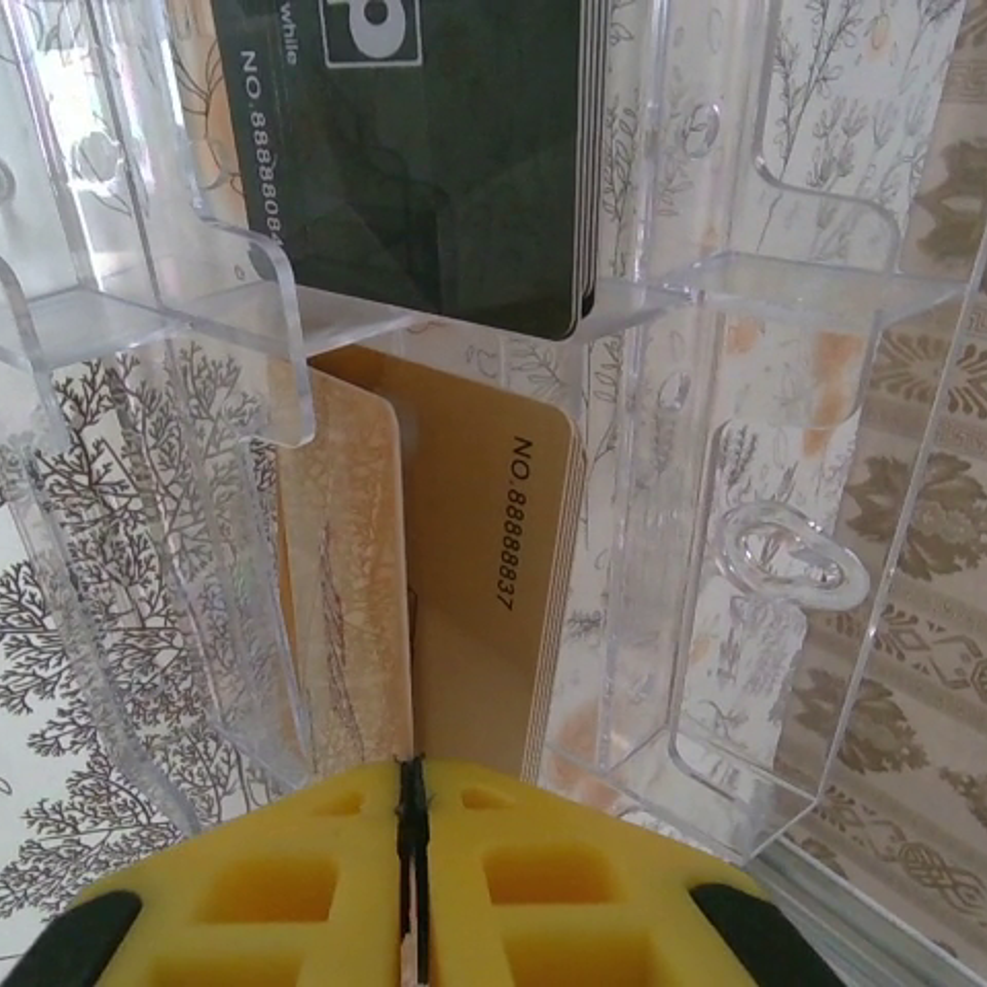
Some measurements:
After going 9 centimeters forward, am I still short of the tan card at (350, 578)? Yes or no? no
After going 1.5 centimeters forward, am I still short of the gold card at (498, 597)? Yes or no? yes
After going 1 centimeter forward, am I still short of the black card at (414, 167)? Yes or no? yes
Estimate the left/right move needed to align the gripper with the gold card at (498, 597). 13 millimeters right
